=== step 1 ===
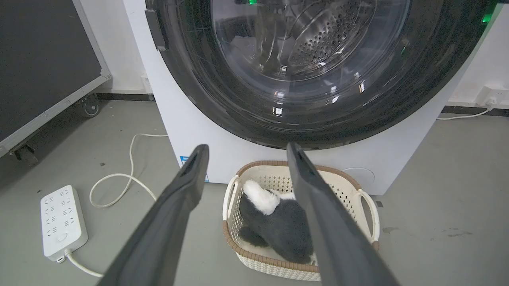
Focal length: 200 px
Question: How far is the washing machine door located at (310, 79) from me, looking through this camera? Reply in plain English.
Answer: I'd say 40.5 cm.

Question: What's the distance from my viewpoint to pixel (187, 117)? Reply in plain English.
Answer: It's about 46.0 cm away.

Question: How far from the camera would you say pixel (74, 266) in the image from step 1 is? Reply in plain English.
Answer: The camera is 47.2 cm from pixel (74, 266) in the image from step 1.

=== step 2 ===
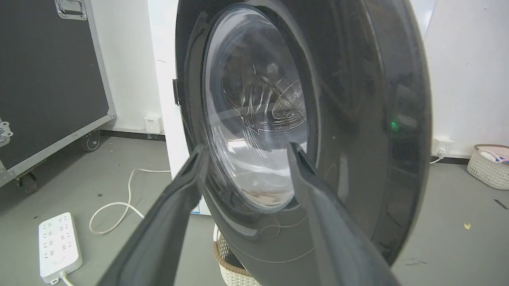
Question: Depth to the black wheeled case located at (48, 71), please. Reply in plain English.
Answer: Somewhere near 77.5 cm.

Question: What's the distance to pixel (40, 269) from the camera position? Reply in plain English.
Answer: 49.7 cm from the camera.

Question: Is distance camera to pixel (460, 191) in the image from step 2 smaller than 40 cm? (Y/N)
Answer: N

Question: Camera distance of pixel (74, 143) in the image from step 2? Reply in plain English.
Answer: Approximately 108.7 cm.

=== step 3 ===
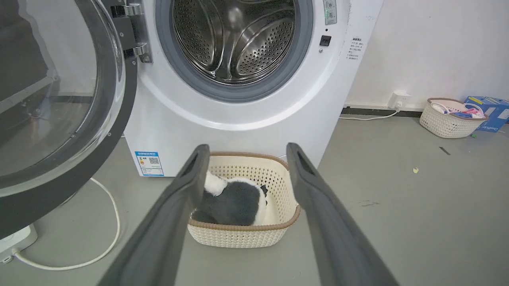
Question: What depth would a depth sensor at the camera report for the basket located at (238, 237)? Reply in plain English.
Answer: Maybe 45.9 cm.

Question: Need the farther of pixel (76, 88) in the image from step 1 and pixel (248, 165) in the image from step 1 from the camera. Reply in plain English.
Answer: Pixel (76, 88) in the image from step 1 lies farther out.

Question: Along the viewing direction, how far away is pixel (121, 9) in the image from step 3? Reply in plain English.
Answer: That's 35.4 cm.

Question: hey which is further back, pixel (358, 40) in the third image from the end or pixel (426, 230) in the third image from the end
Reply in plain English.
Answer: pixel (426, 230) in the third image from the end

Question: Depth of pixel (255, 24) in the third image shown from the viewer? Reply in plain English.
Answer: Its depth is about 73.6 cm.

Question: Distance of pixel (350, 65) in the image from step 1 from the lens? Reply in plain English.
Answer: It's roughly 37.1 cm from the lens.

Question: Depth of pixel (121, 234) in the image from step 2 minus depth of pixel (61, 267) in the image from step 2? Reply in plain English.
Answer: It's 13.5 cm farther away.

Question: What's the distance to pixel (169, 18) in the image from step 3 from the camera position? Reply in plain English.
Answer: Its depth is about 40.4 cm.

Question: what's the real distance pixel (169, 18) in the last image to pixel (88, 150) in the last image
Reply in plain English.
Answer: They're about 30.7 cm apart.

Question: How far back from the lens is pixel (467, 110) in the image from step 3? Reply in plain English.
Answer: It's about 106.4 cm away.

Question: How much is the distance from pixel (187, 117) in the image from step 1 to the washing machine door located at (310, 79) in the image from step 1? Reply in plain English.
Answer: Roughly 28.8 cm in a straight line.

